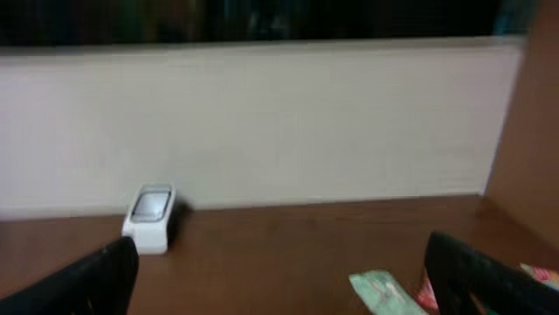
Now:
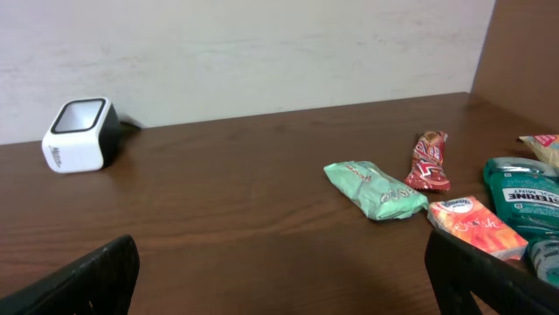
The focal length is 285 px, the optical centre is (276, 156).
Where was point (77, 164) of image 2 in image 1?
[147, 248]
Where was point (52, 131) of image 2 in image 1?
[131, 219]
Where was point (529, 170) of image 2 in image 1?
hidden
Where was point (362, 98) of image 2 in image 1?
[383, 196]
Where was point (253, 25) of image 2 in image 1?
[294, 137]
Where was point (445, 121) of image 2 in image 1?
[457, 228]
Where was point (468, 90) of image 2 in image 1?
[481, 193]
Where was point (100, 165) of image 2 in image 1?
[165, 251]
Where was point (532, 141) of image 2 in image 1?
[531, 273]
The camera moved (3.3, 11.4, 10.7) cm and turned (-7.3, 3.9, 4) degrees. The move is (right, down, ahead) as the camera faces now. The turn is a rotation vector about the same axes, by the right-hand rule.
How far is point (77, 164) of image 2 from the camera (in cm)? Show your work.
Match in image 1: (147, 248)
Lens distortion: small
Without the rotation = (147, 248) rotated by (7.3, -3.9, -4) degrees = (133, 221)
Shift in y = 221 − 164 = 57 px
Pixels from centre = 221 − 156 = 65 px
Depth = (focal length × move down − pixels from centre × move ahead) ÷ shift = (285 × 11.4 − 65 × 10.7) ÷ 57 = (3249 − 695.5) ÷ 57 = 2553.5 ÷ 57 = 44.8 cm
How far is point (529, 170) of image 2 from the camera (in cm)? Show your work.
Match in image 1: hidden, so can't triangulate
Depth ≈ 33.5 cm
